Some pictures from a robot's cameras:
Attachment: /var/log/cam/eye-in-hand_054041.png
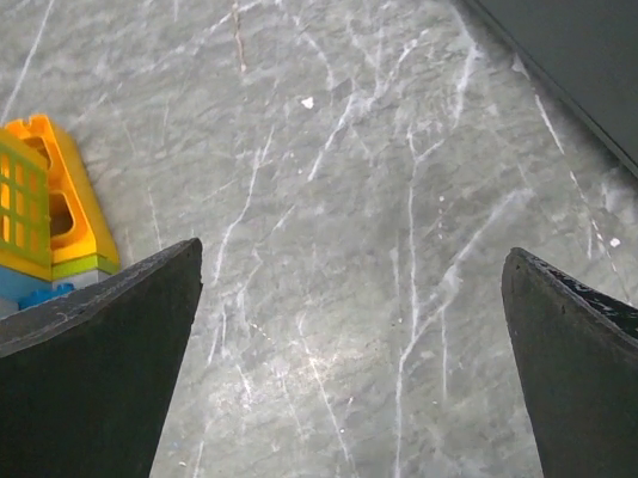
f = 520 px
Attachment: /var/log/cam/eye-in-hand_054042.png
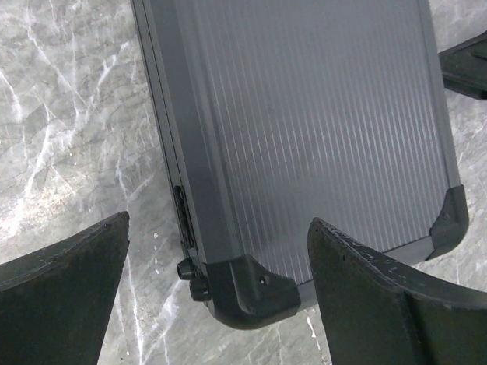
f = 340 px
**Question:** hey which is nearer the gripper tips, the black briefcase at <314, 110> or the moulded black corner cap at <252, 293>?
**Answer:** the moulded black corner cap

